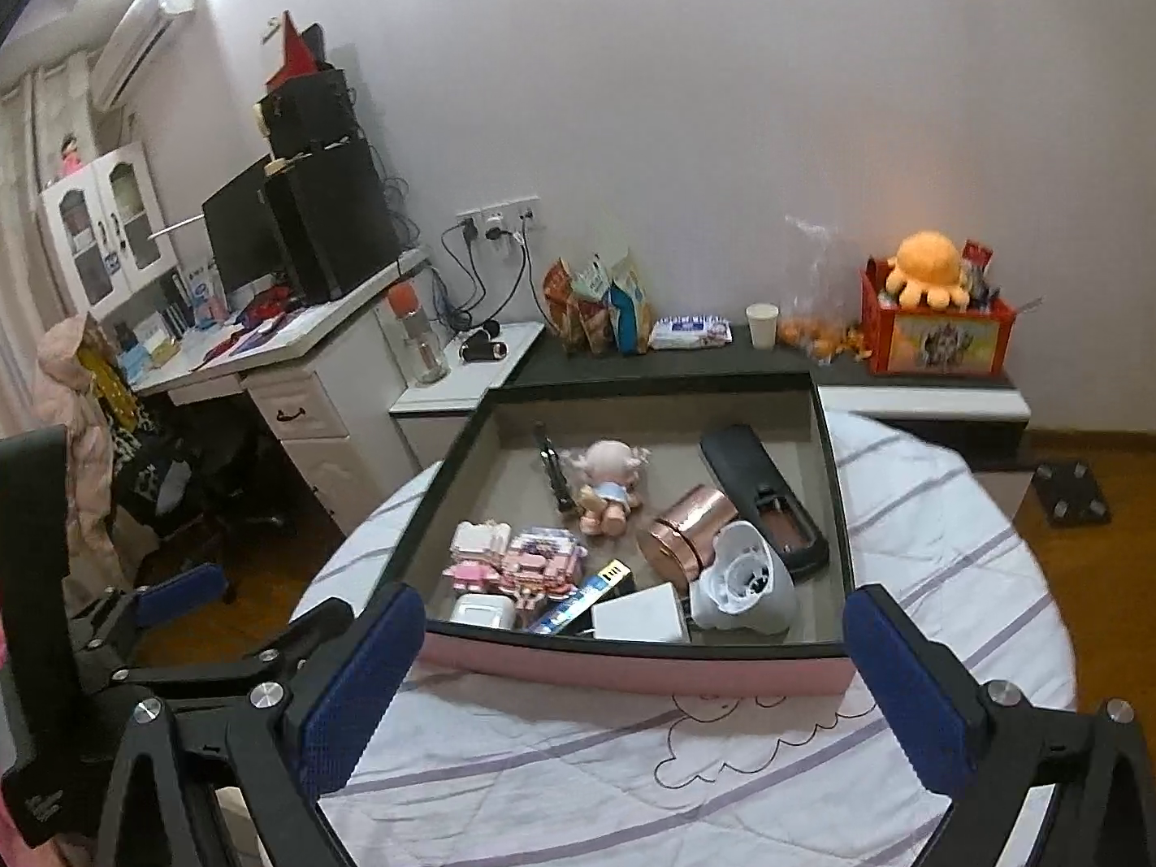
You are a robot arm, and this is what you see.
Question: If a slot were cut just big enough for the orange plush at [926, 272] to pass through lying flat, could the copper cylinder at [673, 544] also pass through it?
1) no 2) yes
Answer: 2) yes

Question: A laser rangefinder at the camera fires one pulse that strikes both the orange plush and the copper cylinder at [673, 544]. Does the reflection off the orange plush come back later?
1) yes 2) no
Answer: 1) yes

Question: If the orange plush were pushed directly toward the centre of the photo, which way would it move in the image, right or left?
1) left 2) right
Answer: 1) left

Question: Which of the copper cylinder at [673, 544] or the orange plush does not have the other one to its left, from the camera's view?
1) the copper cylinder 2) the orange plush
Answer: 1) the copper cylinder

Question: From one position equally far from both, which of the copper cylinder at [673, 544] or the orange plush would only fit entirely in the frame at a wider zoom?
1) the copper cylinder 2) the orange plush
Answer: 2) the orange plush

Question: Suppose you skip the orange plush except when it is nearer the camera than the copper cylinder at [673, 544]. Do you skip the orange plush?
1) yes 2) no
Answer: 1) yes

